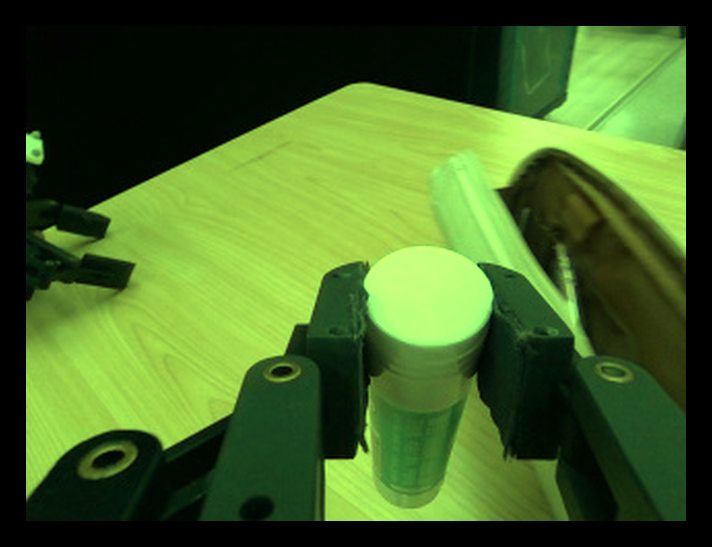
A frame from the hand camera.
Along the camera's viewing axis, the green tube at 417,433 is 10.9 centimeters out.
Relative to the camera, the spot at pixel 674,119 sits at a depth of 177.5 centimeters.
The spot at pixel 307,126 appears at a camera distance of 58.8 centimeters.
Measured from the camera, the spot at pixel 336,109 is 62.0 centimeters away.
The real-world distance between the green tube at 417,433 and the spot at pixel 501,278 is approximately 4.3 centimeters.
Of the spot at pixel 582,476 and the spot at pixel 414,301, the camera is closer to the spot at pixel 582,476.
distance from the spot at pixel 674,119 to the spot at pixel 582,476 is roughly 224.5 centimeters
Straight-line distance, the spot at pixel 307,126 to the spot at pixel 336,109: 5.9 centimeters.
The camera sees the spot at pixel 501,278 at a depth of 9.8 centimeters.
